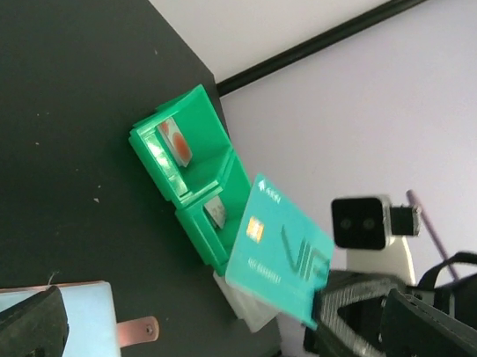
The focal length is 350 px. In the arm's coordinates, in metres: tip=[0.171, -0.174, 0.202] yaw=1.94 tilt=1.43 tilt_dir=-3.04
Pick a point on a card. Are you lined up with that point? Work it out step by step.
Card: at (279, 258)
Going straight down, the gripper lands: left of the picture
Gap right in the picture ~ 0.058 m
Gap up in the picture ~ 0.056 m
Picture right, in the arm's axes = (cos(yaw), sin(yaw)) = (cos(1.94), sin(1.94)) = (-0.361, 0.933)
Picture up, in the arm's axes = (-sin(yaw), cos(yaw)) = (-0.933, -0.361)
Move = gap right * picture right + gap up * picture up = 0.058 * (-0.361, 0.933) + 0.056 * (-0.933, -0.361) = (-0.073, 0.034) m
Target = tip + move = (0.171, -0.174) + (-0.073, 0.034) = (0.098, -0.140) m
Distance to move = sqrt((-0.073)**2 + 0.034**2) = 0.081 m
Lined up (within 0.02 m)? 0.081 >= 0.02, so no
